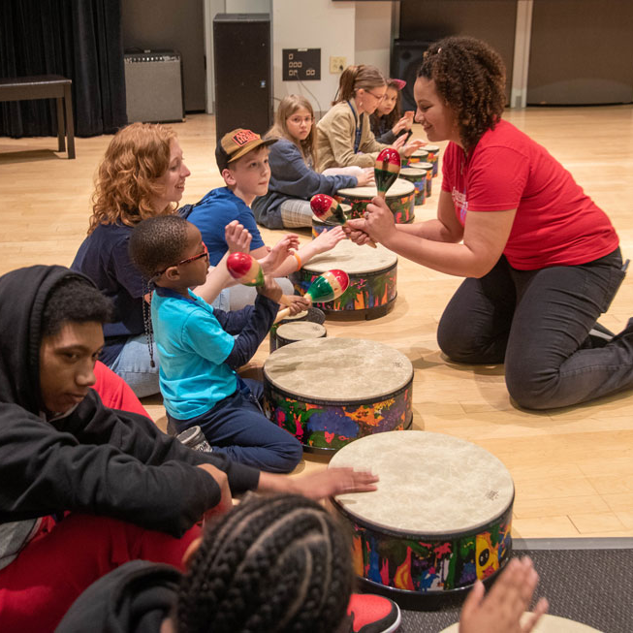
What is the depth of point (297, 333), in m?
3.158
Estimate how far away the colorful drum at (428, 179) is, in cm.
594.1
